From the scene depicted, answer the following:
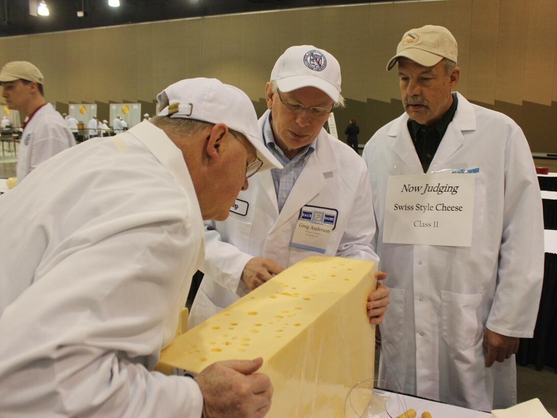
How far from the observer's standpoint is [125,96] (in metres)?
17.5

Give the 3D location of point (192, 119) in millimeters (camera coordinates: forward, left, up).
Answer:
(825, 153, 158)

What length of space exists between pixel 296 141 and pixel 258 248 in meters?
0.39

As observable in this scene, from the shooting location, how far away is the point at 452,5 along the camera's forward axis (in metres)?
12.5

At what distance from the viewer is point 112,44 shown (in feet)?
56.7

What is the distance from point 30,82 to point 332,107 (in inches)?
117

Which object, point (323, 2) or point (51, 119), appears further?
point (323, 2)

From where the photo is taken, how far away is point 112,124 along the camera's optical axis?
17433mm

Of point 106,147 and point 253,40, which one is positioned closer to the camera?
point 106,147

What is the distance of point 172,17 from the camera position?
1575cm

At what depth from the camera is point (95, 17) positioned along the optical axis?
1690 cm

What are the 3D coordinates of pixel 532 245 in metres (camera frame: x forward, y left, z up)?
(1.56, -0.87, -0.12)

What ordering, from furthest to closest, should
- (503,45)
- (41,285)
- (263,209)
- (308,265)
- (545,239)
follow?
1. (503,45)
2. (545,239)
3. (263,209)
4. (308,265)
5. (41,285)

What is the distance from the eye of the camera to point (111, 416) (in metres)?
0.55

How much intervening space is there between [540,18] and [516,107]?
7.55 feet

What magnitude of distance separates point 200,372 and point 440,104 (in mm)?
1400

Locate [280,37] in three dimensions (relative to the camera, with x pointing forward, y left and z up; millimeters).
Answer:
(14567, -68, 5431)

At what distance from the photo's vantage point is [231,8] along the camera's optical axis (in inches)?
583

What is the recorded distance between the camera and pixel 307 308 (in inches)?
35.8

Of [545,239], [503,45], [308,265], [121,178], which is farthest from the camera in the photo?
[503,45]

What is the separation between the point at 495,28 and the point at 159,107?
13.6 m

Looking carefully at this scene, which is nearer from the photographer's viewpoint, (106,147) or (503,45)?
(106,147)

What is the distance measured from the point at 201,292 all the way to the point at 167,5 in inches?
631
